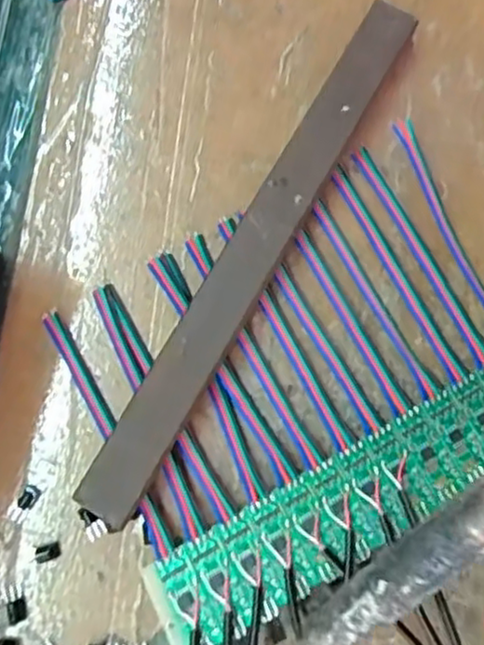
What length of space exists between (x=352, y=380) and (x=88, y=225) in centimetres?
11.8

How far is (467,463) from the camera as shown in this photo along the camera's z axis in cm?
24.3

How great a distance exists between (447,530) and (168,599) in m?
0.121

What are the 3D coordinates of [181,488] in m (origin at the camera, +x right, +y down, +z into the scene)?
(-0.021, 0.057, 0.254)

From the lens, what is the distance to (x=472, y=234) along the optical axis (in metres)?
0.256

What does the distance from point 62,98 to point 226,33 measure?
0.074 metres

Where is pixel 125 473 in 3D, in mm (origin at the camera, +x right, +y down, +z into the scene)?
(-38, 48, 238)

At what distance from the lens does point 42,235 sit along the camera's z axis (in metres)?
0.265

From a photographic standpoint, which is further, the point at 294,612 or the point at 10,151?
the point at 10,151

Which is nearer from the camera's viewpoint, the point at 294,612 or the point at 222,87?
the point at 294,612

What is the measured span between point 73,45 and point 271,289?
5.25 inches

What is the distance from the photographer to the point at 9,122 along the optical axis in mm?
274

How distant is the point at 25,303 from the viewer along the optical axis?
0.264m

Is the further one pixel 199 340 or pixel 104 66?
pixel 104 66

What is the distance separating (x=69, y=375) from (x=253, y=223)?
8.9 cm

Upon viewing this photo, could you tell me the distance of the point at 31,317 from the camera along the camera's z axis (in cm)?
26.3

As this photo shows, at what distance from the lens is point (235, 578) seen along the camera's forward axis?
246mm

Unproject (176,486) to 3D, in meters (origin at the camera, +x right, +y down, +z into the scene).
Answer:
(-0.023, 0.056, 0.255)

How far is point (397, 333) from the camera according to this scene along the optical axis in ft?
0.834

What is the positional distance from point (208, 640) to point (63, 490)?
0.070 metres

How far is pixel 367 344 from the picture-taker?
25.4cm
